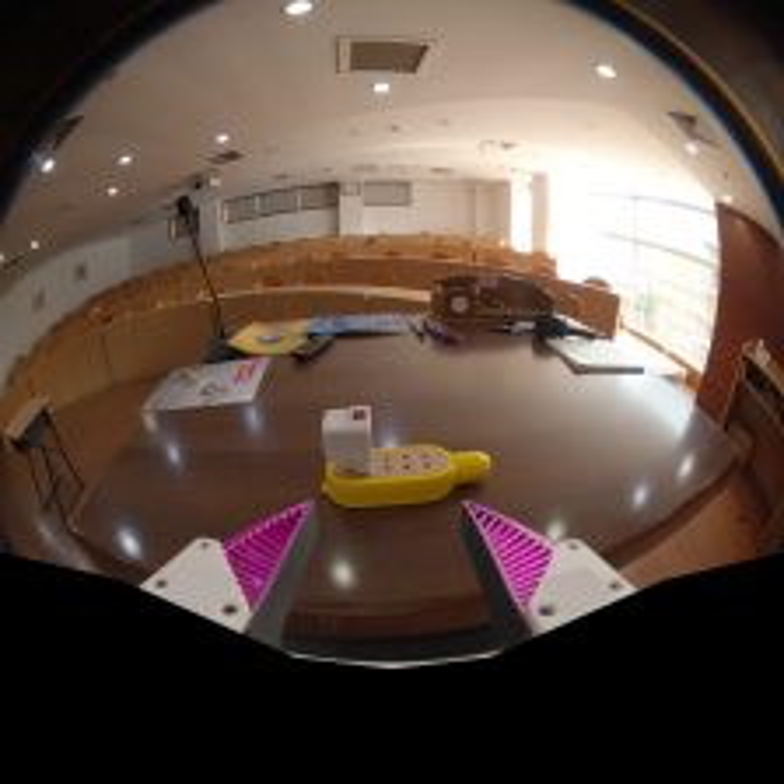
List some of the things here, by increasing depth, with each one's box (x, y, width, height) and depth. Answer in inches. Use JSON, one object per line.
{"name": "white notebook", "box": [144, 357, 126, 56], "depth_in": 22.6}
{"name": "white notebook", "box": [546, 336, 98, 38], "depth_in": 25.8}
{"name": "black microphone", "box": [175, 196, 70, 168], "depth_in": 26.9}
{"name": "black remote control", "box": [290, 332, 42, 28], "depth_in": 28.1}
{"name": "yellow paper folder", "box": [228, 318, 80, 39], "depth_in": 29.8}
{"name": "black microphone", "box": [536, 315, 70, 25], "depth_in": 30.4}
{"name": "blue paper booklet", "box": [304, 315, 102, 21], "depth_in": 34.7}

